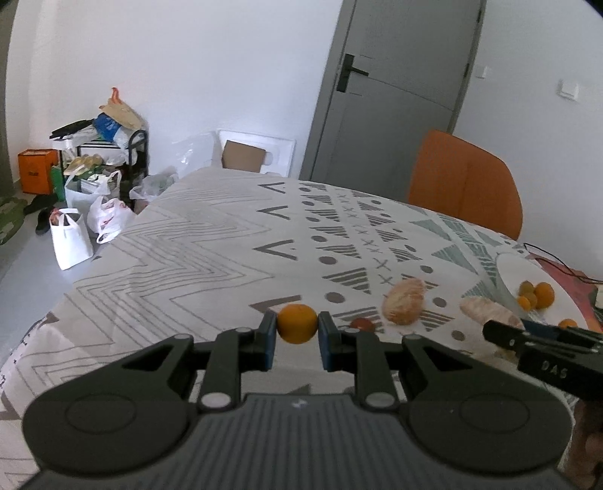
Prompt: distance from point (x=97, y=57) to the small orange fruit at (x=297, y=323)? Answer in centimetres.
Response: About 211.8 centimetres.

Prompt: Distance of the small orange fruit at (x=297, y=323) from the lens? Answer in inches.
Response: 5.2 inches from the camera.

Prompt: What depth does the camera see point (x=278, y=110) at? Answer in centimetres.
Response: 148.0 centimetres.

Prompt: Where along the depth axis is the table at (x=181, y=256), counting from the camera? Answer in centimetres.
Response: Roughly 25.2 centimetres from the viewpoint.

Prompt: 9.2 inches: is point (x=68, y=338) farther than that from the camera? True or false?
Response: false

